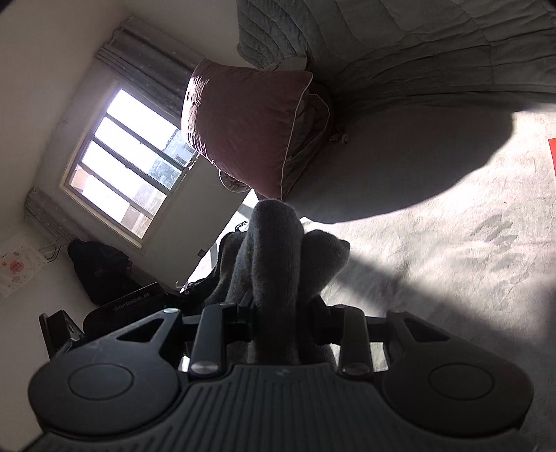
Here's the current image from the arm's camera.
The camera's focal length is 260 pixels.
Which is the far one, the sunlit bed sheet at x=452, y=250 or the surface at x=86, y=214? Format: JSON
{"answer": "surface at x=86, y=214"}
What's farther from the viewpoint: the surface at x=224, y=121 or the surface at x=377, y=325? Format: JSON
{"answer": "surface at x=224, y=121"}
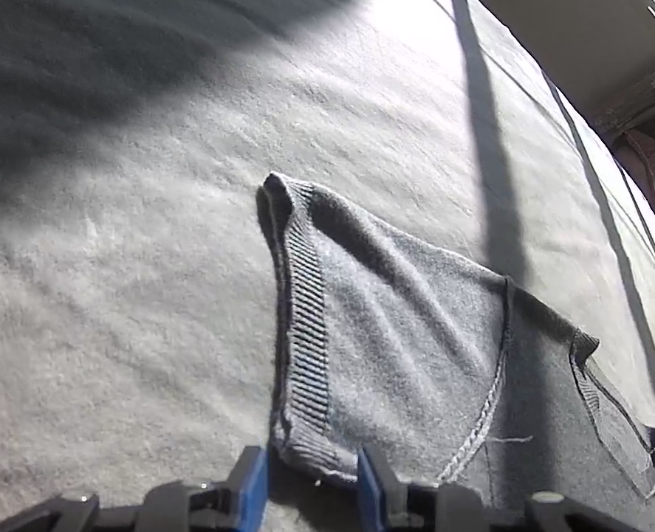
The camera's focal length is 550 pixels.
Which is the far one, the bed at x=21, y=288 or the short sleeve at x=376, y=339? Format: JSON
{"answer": "short sleeve"}
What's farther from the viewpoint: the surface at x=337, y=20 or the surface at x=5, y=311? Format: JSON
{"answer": "surface at x=337, y=20"}
